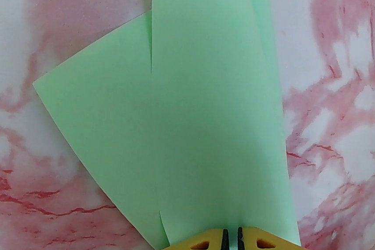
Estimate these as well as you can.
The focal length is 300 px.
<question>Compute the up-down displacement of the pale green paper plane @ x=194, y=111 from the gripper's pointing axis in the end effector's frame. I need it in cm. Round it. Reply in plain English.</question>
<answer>Nudge it 4 centimetres up.</answer>
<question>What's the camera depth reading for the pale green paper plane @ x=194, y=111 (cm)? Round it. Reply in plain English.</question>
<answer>The camera is 8 centimetres from the pale green paper plane @ x=194, y=111.</answer>
